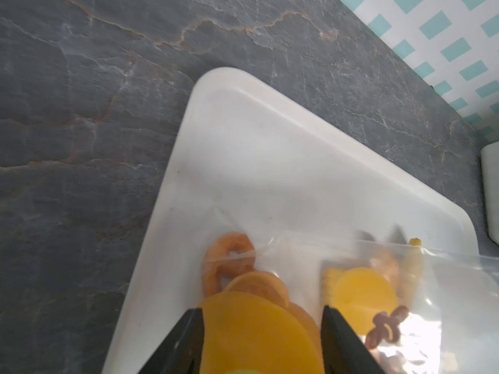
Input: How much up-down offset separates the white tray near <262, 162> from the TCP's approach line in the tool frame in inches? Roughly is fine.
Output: up: 1
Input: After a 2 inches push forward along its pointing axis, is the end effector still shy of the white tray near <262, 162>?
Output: yes
